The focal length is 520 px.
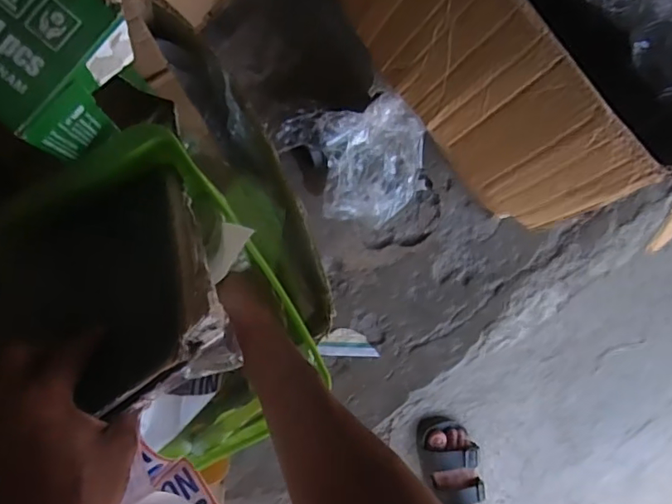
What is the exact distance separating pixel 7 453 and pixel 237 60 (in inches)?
29.59

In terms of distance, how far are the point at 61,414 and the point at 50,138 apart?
22.8 cm

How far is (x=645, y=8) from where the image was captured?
629mm

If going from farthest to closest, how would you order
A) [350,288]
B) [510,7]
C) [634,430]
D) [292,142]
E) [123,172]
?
[634,430] > [350,288] > [292,142] > [510,7] > [123,172]

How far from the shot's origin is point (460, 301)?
3.046 ft

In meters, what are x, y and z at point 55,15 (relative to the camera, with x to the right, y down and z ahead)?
(-0.192, -0.161, 0.355)

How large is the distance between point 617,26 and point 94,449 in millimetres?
671

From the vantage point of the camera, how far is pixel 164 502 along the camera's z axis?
367mm

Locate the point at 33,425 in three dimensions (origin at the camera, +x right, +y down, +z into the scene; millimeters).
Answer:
(-170, 97, 278)

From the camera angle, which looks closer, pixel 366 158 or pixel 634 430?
pixel 366 158

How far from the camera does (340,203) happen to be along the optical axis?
0.843 m

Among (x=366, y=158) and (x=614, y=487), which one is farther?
(x=614, y=487)

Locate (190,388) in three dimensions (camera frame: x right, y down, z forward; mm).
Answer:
(-131, 122, 454)

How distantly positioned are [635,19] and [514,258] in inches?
16.30

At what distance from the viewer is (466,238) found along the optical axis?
3.102ft

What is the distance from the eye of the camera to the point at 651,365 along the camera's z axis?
1112 mm

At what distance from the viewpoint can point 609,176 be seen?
1.936ft

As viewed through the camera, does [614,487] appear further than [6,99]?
Yes

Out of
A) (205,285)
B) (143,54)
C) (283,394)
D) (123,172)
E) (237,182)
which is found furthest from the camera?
(237,182)

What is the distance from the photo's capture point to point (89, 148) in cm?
48.8

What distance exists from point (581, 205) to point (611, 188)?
1.66 inches

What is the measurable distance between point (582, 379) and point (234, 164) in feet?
2.689

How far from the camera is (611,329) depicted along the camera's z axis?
106.4 centimetres
